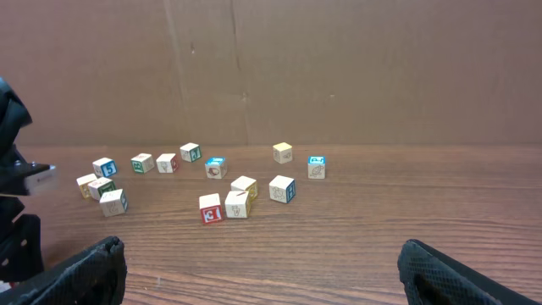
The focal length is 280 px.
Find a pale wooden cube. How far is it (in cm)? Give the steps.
Location: (283, 183)
Endpoints: (269, 189), (295, 189)
Size in the image = 295 - 269 = 26 px
Actual size ≈ 4.1 cm
Depth = focal length · actual size / size in the image = 280 · 4.1 / 26 = 44.2 cm
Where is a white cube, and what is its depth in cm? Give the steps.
Location: (238, 202)
Endpoints: (224, 204), (250, 204)
Size in the image = 250 - 224 = 26 px
Actual size ≈ 3.7 cm
Depth = focal length · actual size / size in the image = 280 · 3.7 / 26 = 39.8 cm
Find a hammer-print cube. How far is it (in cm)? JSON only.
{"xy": [104, 165], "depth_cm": 53.9}
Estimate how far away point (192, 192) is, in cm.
48.5
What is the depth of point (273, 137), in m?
0.633
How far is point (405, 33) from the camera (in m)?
0.491
